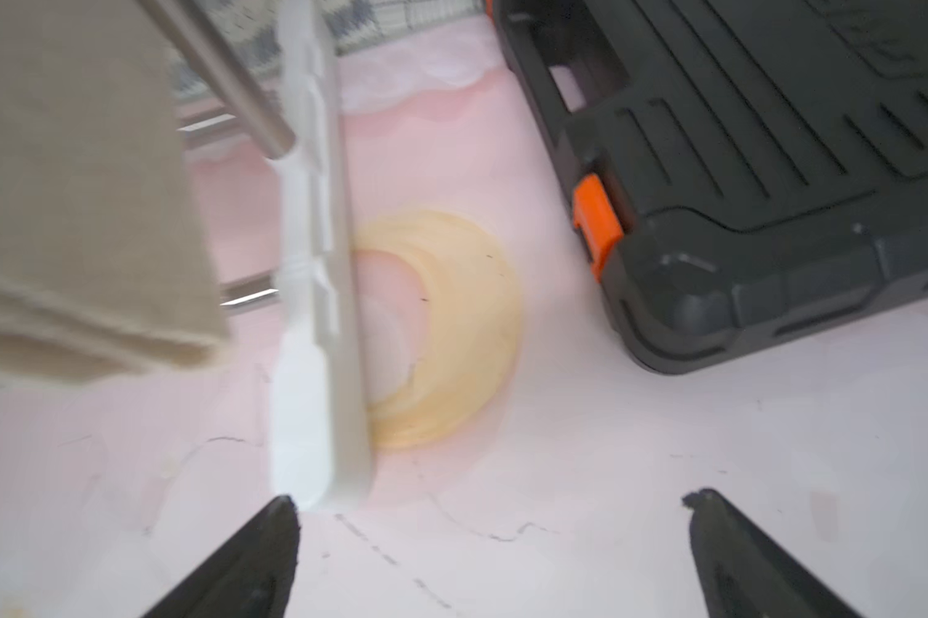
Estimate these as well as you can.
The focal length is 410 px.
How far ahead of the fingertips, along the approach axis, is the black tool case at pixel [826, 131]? That'd be 14.2 centimetres.
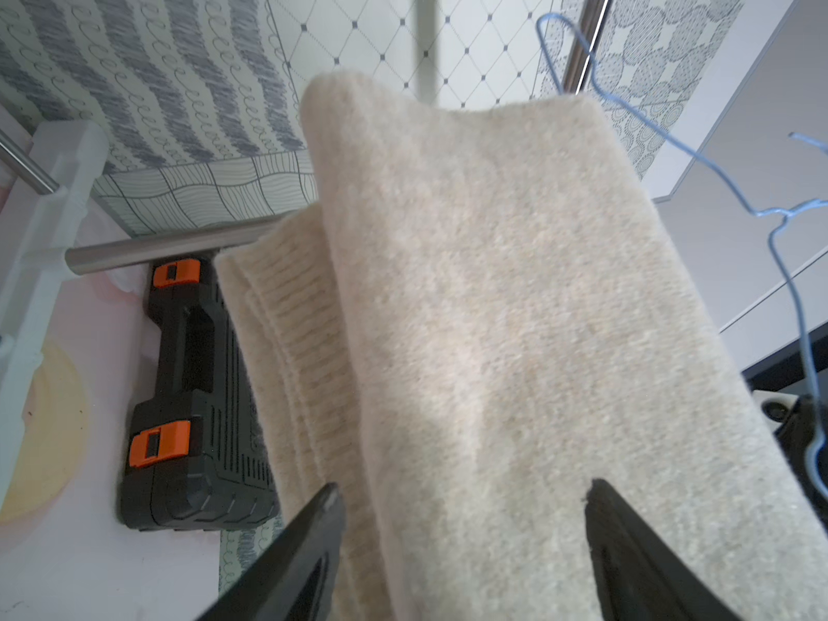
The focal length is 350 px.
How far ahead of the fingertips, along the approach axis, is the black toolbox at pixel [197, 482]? That'd be 19.7 centimetres.
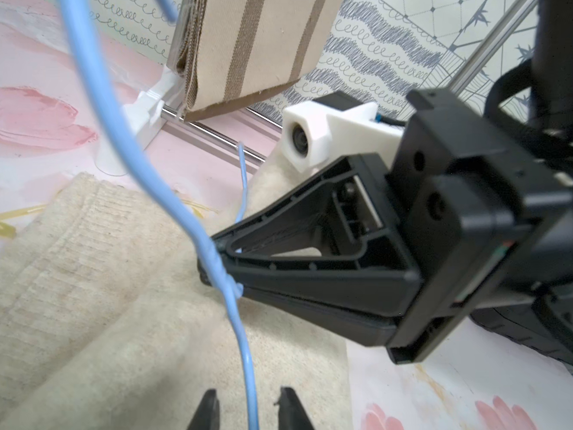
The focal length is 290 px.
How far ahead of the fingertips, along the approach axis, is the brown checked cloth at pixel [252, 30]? That'd be 33.5 centimetres.
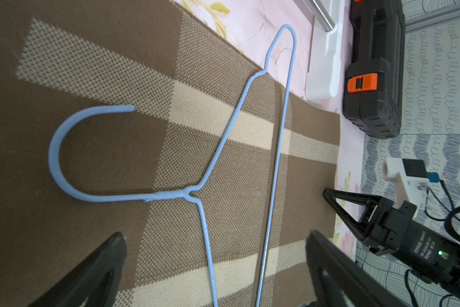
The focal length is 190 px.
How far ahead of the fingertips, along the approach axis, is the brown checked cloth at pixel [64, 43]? That'd be 5.6 centimetres.
